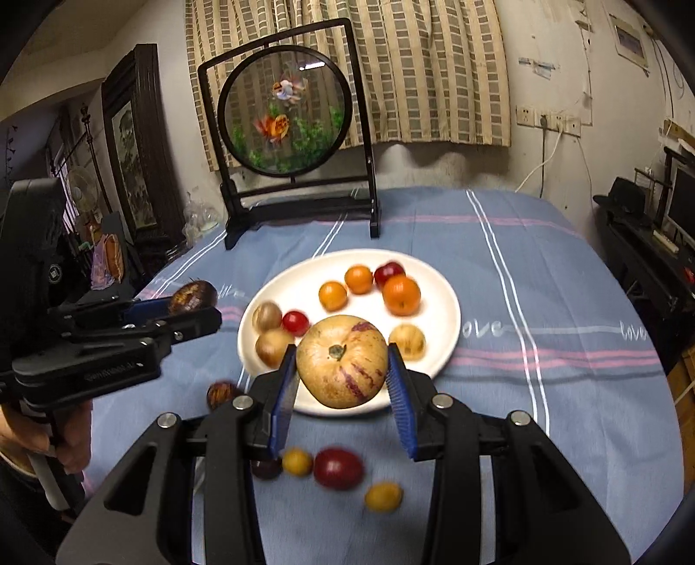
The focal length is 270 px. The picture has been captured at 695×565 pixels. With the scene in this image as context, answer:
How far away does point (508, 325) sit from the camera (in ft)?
0.87

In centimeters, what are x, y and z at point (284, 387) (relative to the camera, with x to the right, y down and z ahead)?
(-2.0, 3.5, 8.5)

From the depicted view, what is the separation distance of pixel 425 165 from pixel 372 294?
0.91 m

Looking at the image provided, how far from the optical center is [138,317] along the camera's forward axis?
0.502ft

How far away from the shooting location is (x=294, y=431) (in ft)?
0.72

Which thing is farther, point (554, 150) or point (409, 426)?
point (554, 150)

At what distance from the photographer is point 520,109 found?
742 mm

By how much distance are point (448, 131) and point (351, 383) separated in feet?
3.61

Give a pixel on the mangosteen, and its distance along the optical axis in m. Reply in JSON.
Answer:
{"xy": [192, 297], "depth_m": 0.159}

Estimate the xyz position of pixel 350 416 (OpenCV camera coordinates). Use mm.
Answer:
(6, 122, 225)

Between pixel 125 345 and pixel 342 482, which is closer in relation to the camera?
pixel 125 345

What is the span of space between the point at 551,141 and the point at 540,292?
3.264 feet

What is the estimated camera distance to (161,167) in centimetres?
122.2

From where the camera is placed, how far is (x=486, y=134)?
78.5 centimetres

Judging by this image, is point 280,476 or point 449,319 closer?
point 280,476

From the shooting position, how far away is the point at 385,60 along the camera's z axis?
774 millimetres

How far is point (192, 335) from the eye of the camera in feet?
0.47

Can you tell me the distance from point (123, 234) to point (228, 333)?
191.3 centimetres
